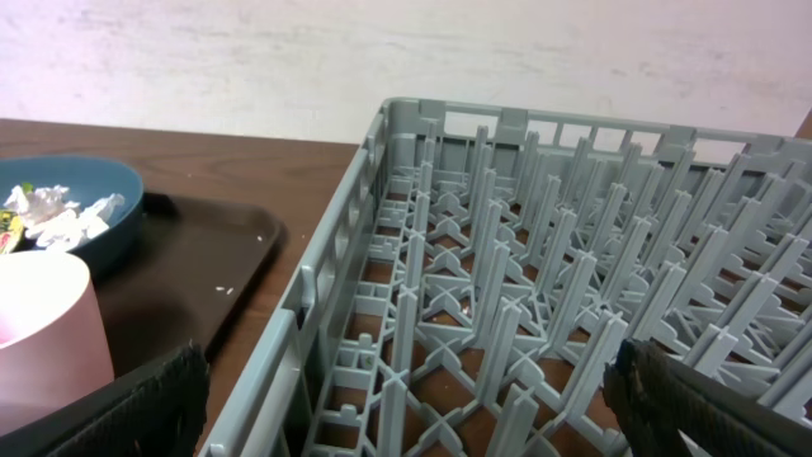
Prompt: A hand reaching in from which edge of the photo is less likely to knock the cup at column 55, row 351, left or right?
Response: right

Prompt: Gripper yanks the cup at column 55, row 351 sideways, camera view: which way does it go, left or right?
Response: right

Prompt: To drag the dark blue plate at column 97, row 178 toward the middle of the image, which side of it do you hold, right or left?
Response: right

